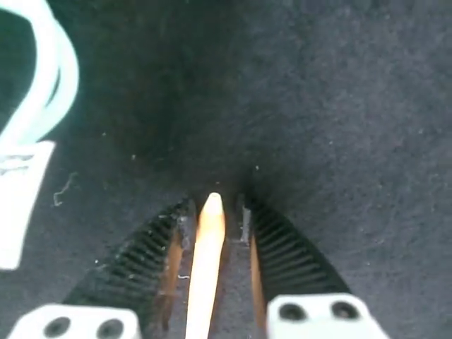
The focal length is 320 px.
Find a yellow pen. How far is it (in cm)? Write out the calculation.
Position in the image: (203, 275)
Edges: (192, 264), (219, 268)
Size in the image = sqrt((219 - 192)**2 + (268 - 264)**2) = 27 px
True size ~ 1.1 cm
Depth = focal length * true size / size in the image = 320 * 1.1 / 27 = 13.0 cm
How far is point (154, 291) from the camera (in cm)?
8.7
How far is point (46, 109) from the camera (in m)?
0.107
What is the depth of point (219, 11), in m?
0.089
